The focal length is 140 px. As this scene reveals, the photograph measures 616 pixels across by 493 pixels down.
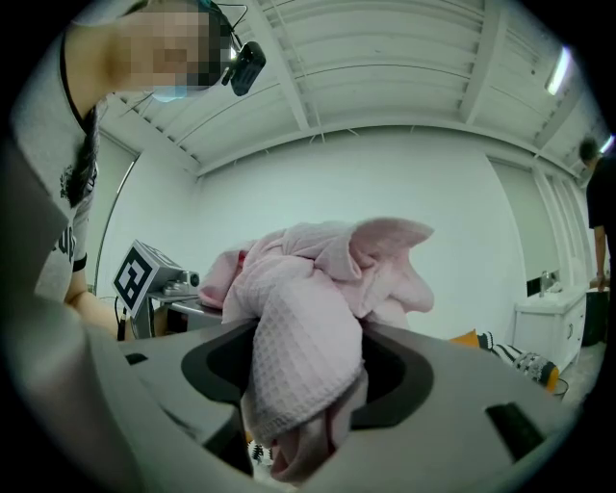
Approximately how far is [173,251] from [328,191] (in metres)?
2.38

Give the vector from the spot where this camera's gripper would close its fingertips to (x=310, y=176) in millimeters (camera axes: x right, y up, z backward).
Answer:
(23, 754, -1328)

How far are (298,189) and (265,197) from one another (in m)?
0.40

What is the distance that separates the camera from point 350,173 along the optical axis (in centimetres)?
131.0

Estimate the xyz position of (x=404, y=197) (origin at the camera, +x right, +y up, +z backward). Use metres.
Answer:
(0.833, 0.403, -1.106)

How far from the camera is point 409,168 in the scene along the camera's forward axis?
3.759 ft

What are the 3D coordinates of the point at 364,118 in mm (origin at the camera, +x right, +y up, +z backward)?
(582, 1316, -1198)

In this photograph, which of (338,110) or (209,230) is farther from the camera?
(209,230)

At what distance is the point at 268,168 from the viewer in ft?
5.41

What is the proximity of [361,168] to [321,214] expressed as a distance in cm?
62.1

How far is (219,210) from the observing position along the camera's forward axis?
1.73 meters

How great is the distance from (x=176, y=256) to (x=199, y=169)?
1.43 m

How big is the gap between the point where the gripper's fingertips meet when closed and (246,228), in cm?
157.1

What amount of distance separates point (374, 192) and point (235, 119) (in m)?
1.82

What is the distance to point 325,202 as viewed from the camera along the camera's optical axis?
1.31 metres

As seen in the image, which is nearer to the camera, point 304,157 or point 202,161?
point 304,157

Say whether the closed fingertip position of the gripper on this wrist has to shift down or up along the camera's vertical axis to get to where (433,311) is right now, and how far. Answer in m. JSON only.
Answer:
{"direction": "down", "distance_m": 0.421}

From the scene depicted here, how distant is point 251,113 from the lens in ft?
4.21

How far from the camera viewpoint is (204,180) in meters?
2.07

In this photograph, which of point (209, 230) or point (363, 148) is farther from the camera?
point (209, 230)

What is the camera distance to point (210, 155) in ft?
6.02

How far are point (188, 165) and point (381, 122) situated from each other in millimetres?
2766

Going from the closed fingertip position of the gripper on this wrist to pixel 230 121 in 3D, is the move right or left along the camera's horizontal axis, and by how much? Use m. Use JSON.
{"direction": "left", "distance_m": 0.960}

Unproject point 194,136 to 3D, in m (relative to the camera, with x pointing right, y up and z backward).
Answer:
(-1.594, 1.512, -1.446)

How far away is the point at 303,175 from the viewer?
4.797ft
